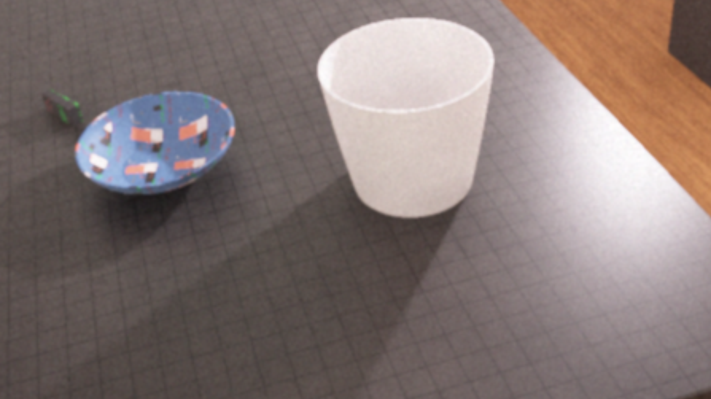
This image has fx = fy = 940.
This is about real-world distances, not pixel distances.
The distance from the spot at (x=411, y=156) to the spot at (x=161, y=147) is 13 inches.
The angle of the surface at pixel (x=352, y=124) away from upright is 8 degrees.
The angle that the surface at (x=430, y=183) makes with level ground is 80 degrees.
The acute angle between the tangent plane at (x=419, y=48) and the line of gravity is 8 degrees.
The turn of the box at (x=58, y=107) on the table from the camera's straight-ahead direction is 43 degrees.
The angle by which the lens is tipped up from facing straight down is 50 degrees.
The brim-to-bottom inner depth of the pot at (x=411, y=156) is 5 inches.
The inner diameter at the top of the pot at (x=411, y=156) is 6 inches.
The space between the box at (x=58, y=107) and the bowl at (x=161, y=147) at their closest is 3 inches.
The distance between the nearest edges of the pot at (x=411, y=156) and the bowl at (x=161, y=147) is 5 inches.
